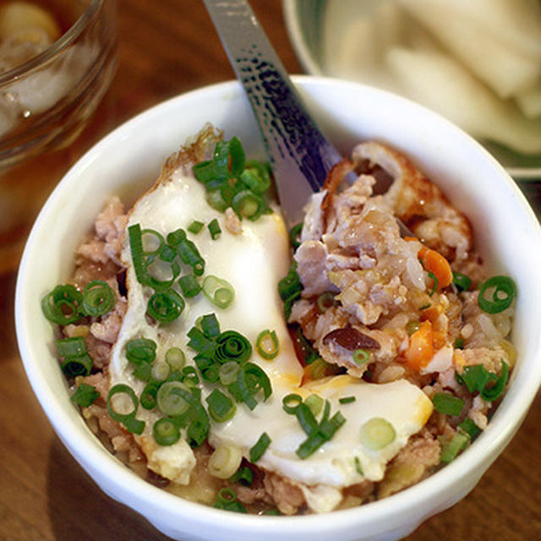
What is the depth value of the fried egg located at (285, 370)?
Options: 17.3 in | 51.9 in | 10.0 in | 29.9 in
10.0 in
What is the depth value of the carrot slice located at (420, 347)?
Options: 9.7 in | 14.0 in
9.7 in
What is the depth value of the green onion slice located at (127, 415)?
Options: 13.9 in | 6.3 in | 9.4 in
9.4 in
